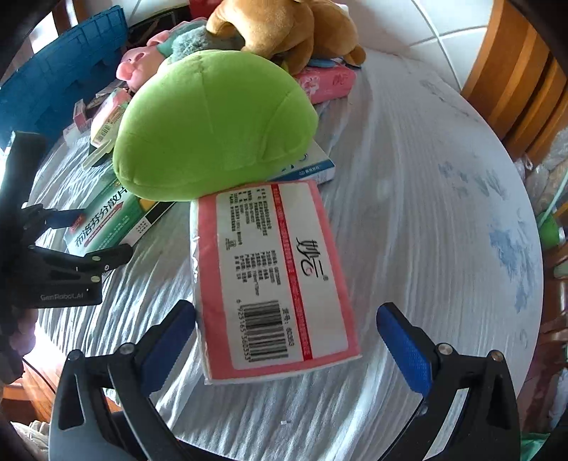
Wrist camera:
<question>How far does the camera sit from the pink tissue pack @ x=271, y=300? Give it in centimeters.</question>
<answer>about 10.7 cm</answer>
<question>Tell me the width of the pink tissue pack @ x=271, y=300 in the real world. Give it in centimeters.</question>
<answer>about 8.1 cm</answer>
